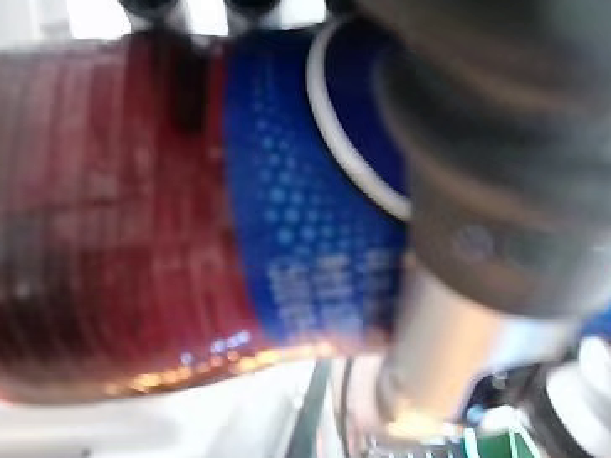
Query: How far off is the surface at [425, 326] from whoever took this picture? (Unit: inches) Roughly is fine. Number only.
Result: 3
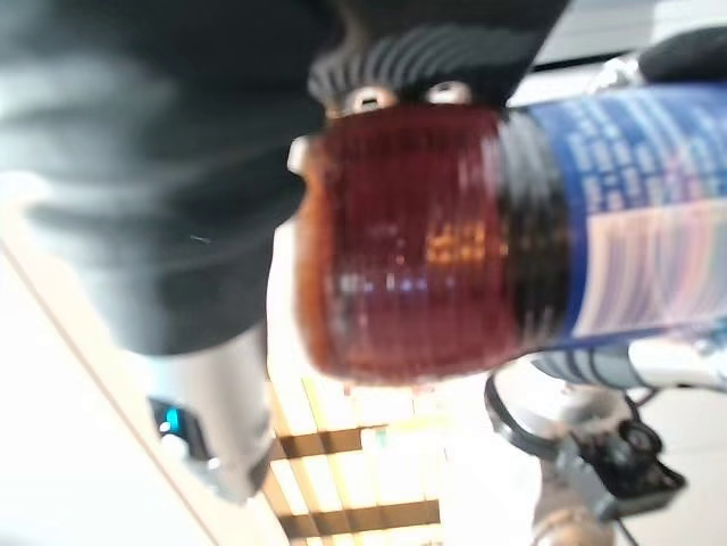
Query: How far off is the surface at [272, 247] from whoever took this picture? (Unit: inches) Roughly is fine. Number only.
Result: 3
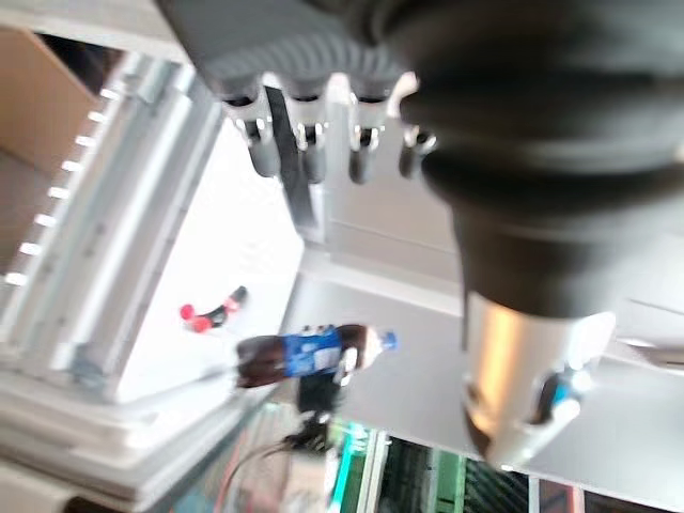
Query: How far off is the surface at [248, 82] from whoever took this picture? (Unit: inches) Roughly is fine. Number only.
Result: 4
